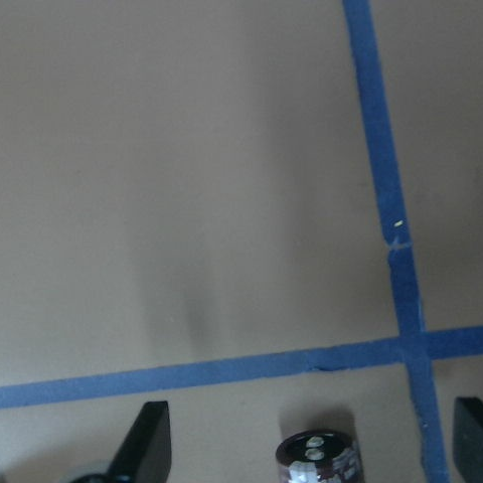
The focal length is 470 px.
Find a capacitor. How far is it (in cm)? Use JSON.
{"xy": [316, 455], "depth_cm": 16.4}
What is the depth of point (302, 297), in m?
0.185
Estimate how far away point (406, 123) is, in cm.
17.6
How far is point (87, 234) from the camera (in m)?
0.198
